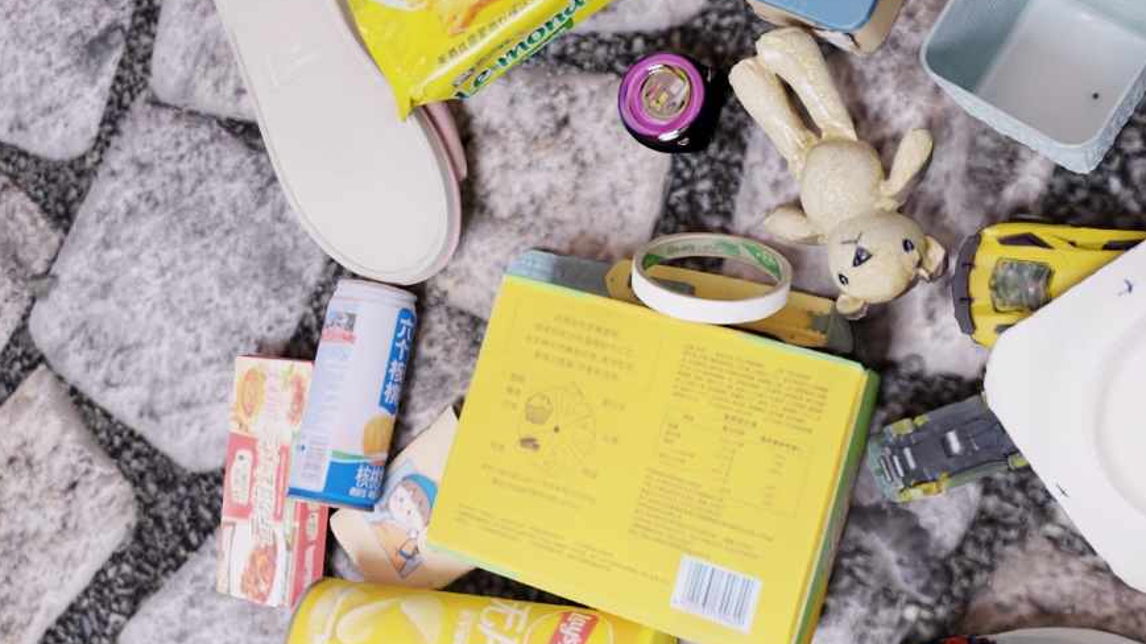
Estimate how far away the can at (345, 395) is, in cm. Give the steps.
Opposite edges: (377, 282), (327, 505)
Physical size ≈ 13.8 cm
Apparent size = √((377 - 327)² + (505 - 282)²) = 229 px
Focal length ≈ 1210 px
Distance = focal length × physical size / apparent size = 1210 × 13.8 / 229 = 72.9 cm
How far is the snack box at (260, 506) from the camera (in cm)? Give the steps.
Opposite edges: (290, 359), (268, 606)
Physical size ≈ 15.7 cm
Apparent size = √((290 - 268)² + (606 - 359)²) = 248 px
Distance = focal length × physical size / apparent size = 1210 × 15.7 / 248 = 76.6 cm
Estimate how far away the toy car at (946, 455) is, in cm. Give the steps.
Opposite edges: (871, 471), (1005, 429)
Physical size ≈ 7.2 cm
Apparent size = √((1005 - 871)² + (471 - 429)²) = 140 px
Distance = focal length × physical size / apparent size = 1210 × 7.2 / 140 = 62.2 cm
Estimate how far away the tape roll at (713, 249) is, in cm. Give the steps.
Opposite edges: (631, 267), (790, 287)
Physical size ≈ 8.6 cm
Apparent size = √((790 - 631)² + (287 - 267)²) = 160 px
Distance = focal length × physical size / apparent size = 1210 × 8.6 / 160 = 65.0 cm
